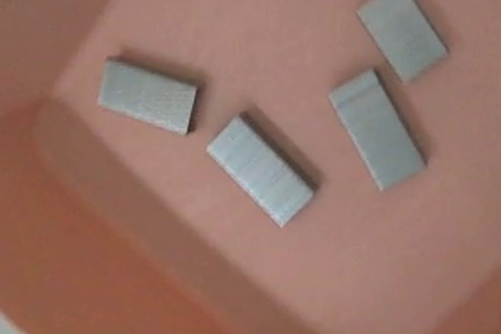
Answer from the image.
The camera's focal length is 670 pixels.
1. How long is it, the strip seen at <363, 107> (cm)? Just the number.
3
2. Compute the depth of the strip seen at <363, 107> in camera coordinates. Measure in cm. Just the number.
16
